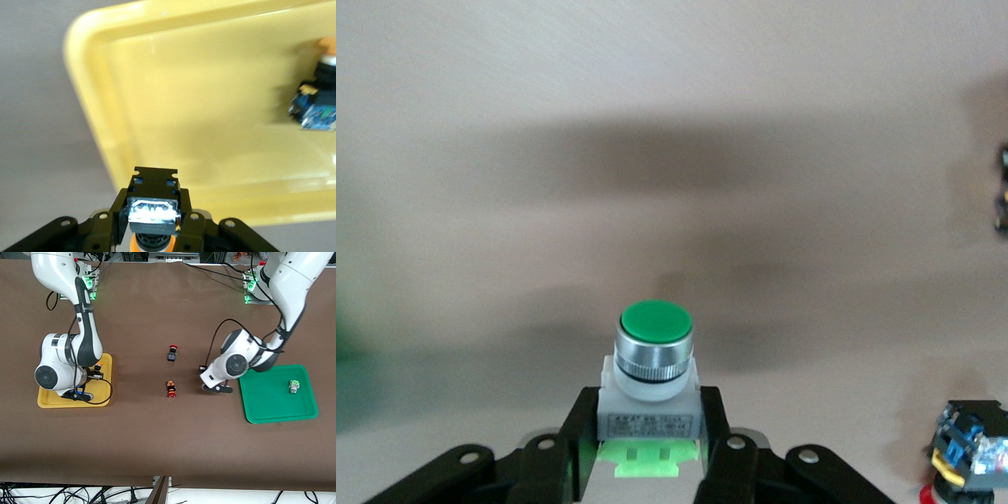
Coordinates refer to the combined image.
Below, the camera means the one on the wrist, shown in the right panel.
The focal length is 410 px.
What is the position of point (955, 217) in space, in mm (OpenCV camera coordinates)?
(135, -19, 194)

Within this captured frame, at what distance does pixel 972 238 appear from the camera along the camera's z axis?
0.655 feet

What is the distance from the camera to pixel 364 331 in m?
0.184

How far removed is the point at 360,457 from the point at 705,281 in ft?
0.660

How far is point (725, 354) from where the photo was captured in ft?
0.691

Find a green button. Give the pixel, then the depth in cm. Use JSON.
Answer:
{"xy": [653, 362], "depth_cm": 13.2}

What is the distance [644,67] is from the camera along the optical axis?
15.4cm

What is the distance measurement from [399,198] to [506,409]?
0.380 ft

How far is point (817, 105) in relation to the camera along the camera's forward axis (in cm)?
16.7

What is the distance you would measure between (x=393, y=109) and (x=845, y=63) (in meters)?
0.175

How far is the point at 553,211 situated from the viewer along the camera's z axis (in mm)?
173

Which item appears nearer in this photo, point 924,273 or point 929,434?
point 924,273

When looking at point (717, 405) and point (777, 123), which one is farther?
point (777, 123)

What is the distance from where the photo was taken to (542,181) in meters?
0.167

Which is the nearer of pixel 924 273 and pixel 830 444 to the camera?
pixel 924 273

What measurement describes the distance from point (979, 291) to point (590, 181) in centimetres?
20.7

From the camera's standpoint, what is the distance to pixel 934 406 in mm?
242

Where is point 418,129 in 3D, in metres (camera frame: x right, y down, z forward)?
(-0.098, -0.049, 0.155)
